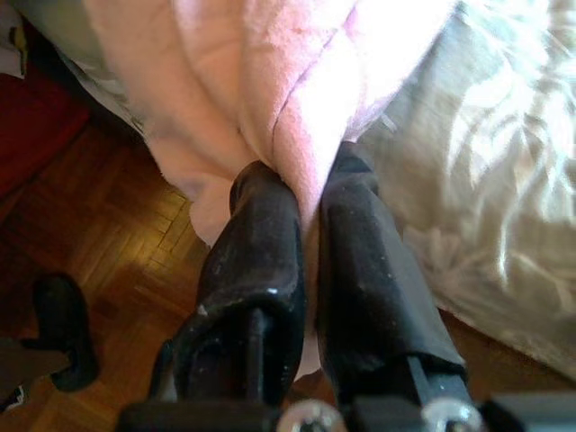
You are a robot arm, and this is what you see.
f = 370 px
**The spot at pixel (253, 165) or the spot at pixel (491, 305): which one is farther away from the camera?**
The spot at pixel (491, 305)

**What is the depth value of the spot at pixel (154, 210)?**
67.3 centimeters

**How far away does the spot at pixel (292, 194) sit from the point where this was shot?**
6.6 centimeters

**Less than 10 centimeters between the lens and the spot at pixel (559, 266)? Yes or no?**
No

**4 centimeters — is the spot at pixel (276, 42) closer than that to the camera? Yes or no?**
No

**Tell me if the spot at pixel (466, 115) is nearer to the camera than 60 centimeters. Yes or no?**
Yes

